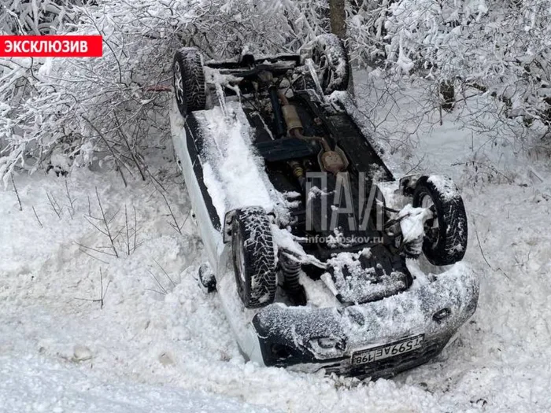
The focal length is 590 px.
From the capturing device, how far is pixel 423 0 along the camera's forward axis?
5250 millimetres

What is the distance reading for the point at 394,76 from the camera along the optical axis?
254 inches

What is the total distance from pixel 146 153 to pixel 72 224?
1.80 meters

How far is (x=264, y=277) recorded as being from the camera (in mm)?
3795

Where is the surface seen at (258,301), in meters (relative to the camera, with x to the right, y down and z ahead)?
(-0.11, 0.62, 3.88)

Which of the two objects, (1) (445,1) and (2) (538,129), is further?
(2) (538,129)

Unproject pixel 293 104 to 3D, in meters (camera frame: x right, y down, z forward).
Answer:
(0.17, -0.96, 5.57)

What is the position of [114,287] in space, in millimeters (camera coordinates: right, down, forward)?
(-1370, 690, 5055)

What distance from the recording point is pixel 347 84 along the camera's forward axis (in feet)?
19.3

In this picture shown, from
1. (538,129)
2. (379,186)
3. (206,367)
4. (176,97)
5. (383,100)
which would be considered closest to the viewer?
(206,367)

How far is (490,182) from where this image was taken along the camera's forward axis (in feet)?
20.6

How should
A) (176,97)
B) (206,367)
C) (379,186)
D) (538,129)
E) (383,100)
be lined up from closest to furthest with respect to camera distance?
(206,367)
(379,186)
(176,97)
(538,129)
(383,100)

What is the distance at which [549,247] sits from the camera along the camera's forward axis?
5.06 m

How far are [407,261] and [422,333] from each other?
602mm

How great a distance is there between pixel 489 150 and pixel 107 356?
193 inches

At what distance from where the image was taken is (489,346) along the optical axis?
168 inches

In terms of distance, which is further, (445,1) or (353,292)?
(445,1)

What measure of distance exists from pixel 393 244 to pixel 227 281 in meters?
1.25

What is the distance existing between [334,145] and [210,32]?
257 centimetres

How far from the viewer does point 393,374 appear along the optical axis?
4.06m

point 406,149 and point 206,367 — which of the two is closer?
point 206,367

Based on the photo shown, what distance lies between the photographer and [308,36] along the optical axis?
296 inches

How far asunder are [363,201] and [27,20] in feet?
17.5
